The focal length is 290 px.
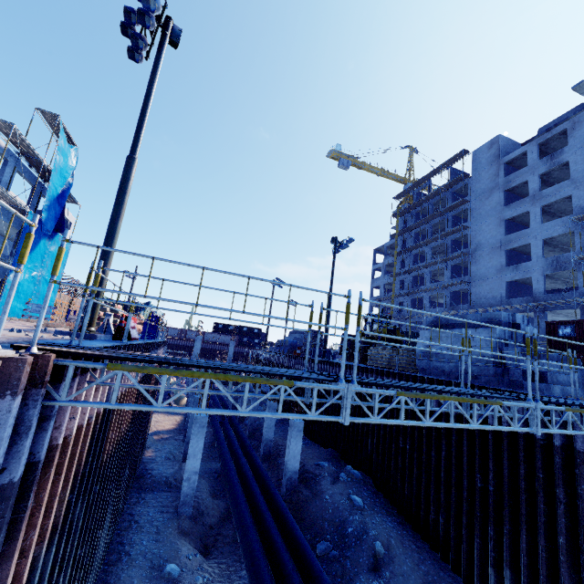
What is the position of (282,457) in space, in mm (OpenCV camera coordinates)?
(-645, 11158, 19672)

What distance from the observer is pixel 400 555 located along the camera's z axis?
10.9 m

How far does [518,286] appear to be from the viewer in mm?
36188

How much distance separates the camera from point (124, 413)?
27.5ft

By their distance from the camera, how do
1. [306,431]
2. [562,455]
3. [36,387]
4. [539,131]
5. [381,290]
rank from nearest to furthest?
[36,387], [562,455], [306,431], [539,131], [381,290]

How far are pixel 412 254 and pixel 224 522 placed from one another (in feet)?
158

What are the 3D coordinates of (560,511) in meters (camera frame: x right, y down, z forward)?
(7.36, 6.01, 7.99)

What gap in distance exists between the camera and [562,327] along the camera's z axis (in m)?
22.1

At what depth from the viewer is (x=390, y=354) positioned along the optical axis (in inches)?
690

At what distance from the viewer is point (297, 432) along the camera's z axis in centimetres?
1541

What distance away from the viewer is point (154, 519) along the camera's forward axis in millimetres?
12586

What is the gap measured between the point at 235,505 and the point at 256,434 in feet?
45.7

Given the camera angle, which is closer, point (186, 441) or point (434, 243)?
point (186, 441)

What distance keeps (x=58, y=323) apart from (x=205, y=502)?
1123 centimetres

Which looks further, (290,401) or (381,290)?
(381,290)

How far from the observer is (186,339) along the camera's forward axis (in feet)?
214

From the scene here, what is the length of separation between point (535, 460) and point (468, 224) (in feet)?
131

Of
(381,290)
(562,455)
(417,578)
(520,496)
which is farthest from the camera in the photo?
(381,290)

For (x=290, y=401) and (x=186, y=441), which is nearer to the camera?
(x=186, y=441)

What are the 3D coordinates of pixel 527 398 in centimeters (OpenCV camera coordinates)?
(453, 204, 561)

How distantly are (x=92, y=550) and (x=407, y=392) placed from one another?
30.4 feet

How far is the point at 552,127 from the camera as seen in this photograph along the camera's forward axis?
37188 millimetres

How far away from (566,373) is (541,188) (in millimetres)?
38033
